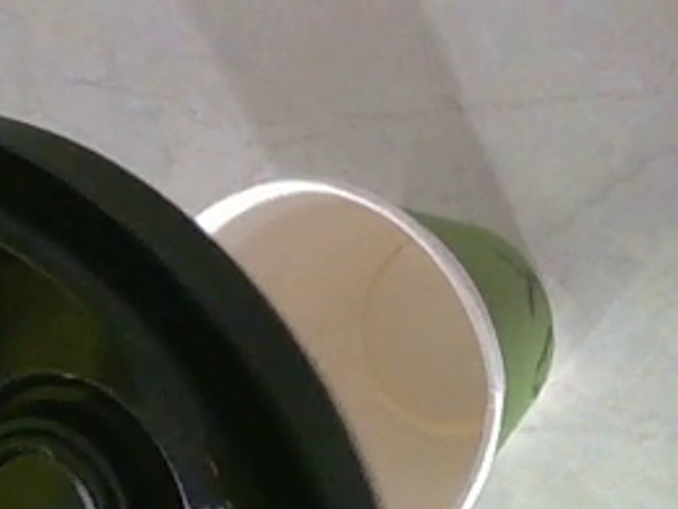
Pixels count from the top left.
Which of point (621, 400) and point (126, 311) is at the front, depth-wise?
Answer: point (126, 311)
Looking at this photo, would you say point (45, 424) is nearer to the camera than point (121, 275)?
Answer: no
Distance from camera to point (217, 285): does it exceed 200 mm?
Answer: no
